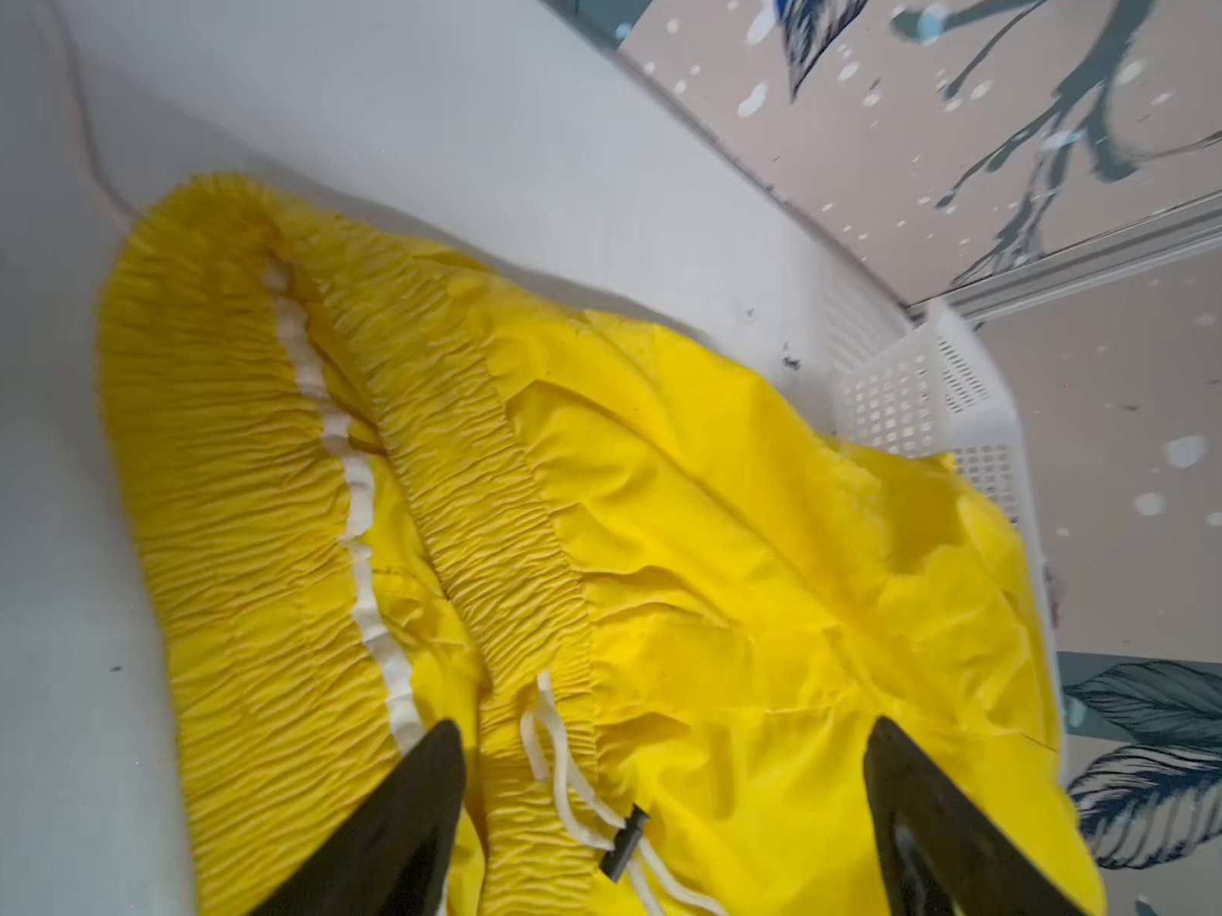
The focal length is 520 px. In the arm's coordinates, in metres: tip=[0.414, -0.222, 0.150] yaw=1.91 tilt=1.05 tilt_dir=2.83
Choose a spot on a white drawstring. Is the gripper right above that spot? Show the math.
White drawstring: pixel (565, 777)
Spot straight below the gripper: (401, 688)
Offset right in the picture: about 0.062 m
Offset up in the picture: about -0.035 m
Picture right, in the arm's axes = (cos(yaw), sin(yaw)) = (cos(1.91), sin(1.91)) = (-0.333, 0.943)
Picture up, in the arm's axes = (-sin(yaw), cos(yaw)) = (-0.943, -0.333)
Move = offset right * picture right + offset up * picture up = 0.062 * (-0.333, 0.943) + (-0.035) * (-0.943, -0.333) = (0.012, 0.070) m
Target = tip + move = (0.414, -0.222) + (0.012, 0.070) = (0.426, -0.152) m
Length of the move = sqrt(0.012^2 + 0.070^2) = 0.071 m
Lined up (within 0.02 m)? 0.071 >= 0.02, so no
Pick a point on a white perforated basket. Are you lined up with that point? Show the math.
White perforated basket: pixel (927, 401)
Spot straight below the gripper: (401, 688)
Offset right in the picture: about 0.335 m
Offset up in the picture: about 0.166 m
Picture right, in the arm's axes = (cos(yaw), sin(yaw)) = (cos(1.91), sin(1.91)) = (-0.333, 0.943)
Picture up, in the arm's axes = (-sin(yaw), cos(yaw)) = (-0.943, -0.333)
Move = offset right * picture right + offset up * picture up = 0.335 * (-0.333, 0.943) + 0.166 * (-0.943, -0.333) = (-0.268, 0.261) m
Target = tip + move = (0.414, -0.222) + (-0.268, 0.261) = (0.146, 0.039) m
Length of the move = sqrt((-0.268)^2 + 0.261^2) = 0.374 m
Lined up (within 0.02 m)? 0.374 >= 0.02, so no
